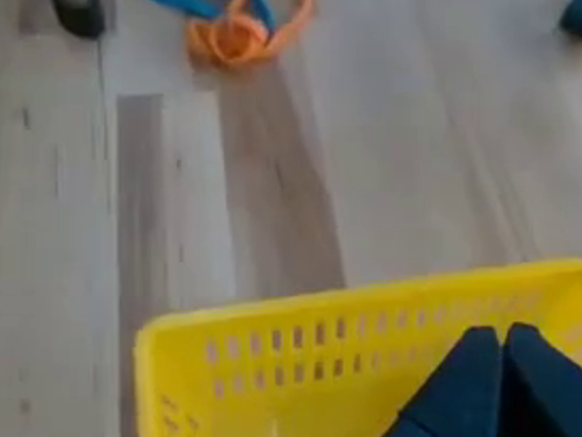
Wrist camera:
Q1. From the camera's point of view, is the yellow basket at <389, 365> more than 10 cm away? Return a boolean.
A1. True

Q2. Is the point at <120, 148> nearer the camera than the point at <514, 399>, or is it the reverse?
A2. The point at <514, 399>

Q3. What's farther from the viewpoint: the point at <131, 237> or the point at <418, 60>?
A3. The point at <418, 60>

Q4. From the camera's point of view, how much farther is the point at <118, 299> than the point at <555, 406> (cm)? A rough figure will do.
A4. 21 cm

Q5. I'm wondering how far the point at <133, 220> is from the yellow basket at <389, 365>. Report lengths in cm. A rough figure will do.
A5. 12 cm

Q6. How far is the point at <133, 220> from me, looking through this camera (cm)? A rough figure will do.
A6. 30 cm

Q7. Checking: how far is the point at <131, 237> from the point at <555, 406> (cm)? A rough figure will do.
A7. 25 cm

